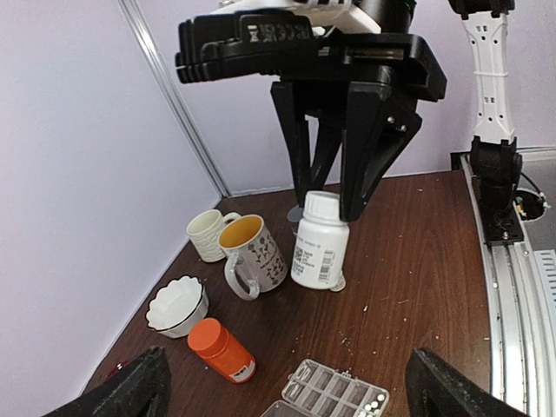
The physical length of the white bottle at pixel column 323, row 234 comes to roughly 58 millimeters.
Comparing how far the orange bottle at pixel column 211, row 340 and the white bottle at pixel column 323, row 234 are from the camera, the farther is the orange bottle.
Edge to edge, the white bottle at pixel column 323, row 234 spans 30 millimeters.
